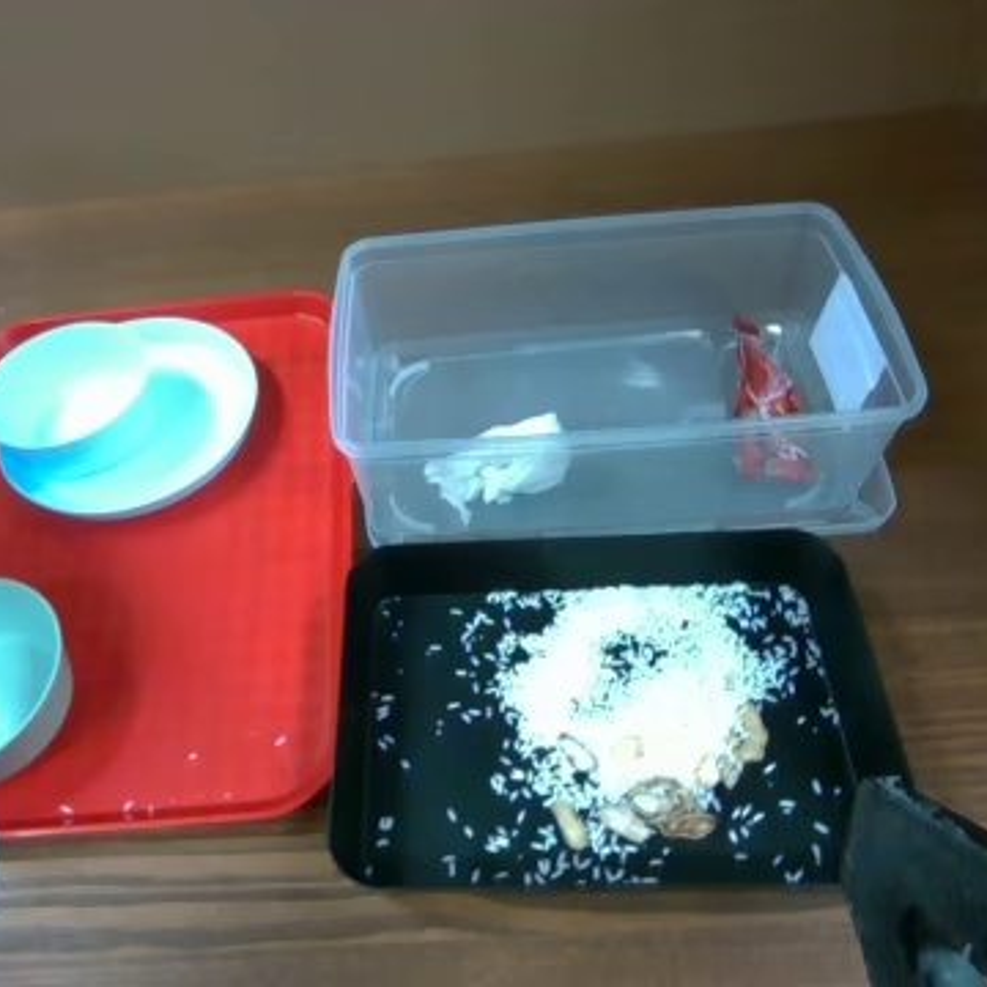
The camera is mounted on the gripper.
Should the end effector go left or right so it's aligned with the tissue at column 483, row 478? Right, judging by the image.
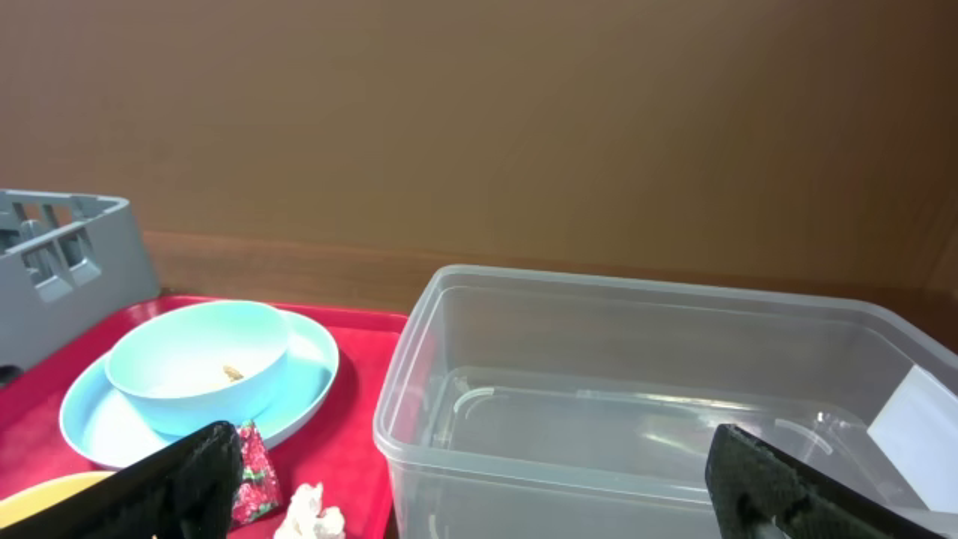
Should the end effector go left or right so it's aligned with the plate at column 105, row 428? Left, judging by the image.
